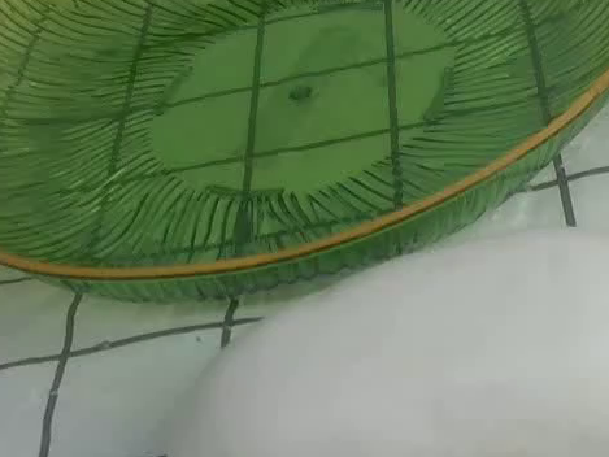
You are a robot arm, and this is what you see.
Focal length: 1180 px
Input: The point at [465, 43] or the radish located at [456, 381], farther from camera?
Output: Probably the point at [465, 43].
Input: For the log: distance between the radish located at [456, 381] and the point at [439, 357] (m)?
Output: They're about 0.006 meters apart.
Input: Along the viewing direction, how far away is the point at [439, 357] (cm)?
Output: Looks like 23.2 centimeters.
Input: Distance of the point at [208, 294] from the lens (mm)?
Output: I'd say 312 millimeters.
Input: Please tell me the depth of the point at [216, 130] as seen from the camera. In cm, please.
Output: Maybe 39.6 centimeters.
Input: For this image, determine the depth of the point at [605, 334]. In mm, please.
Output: Around 228 millimeters.
